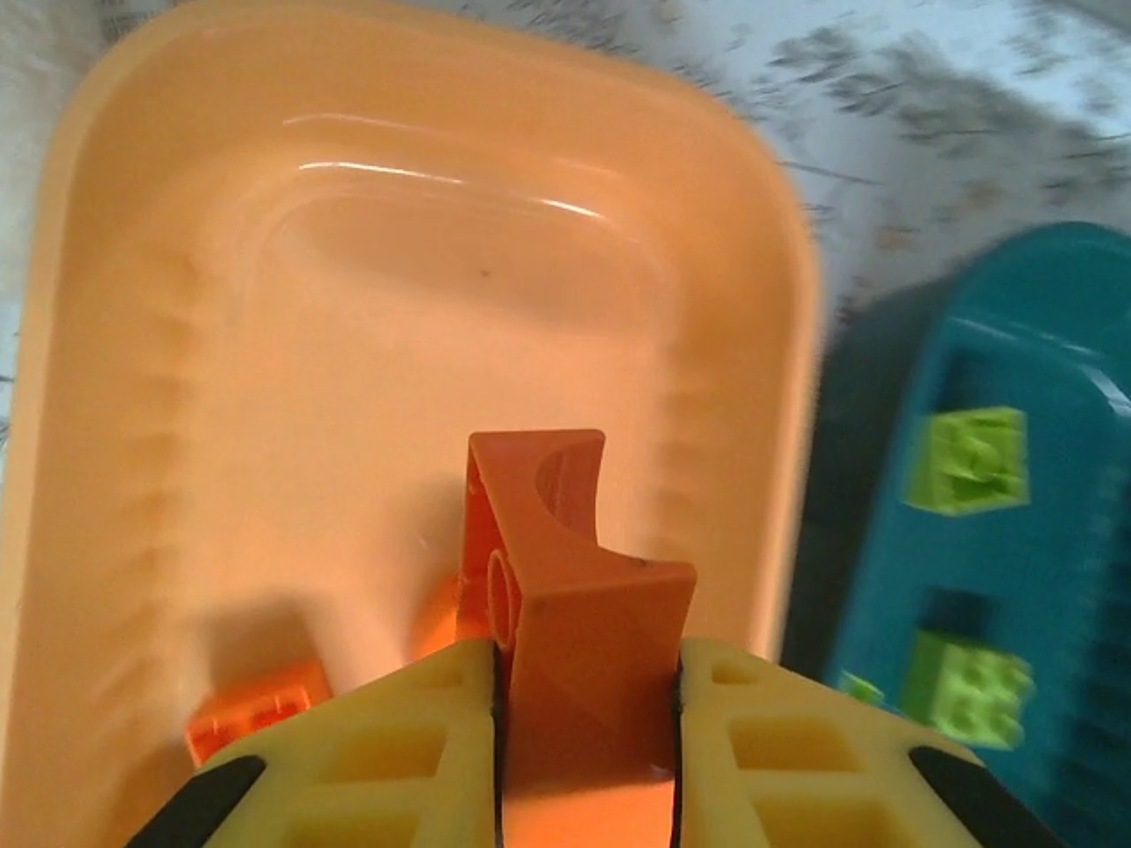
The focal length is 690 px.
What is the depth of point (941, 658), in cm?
23.6
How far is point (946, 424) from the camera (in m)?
0.22
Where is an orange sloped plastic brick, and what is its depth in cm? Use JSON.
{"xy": [584, 619], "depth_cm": 7.0}
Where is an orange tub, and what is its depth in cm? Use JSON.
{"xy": [350, 237], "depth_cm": 19.6}
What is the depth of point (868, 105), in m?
0.24
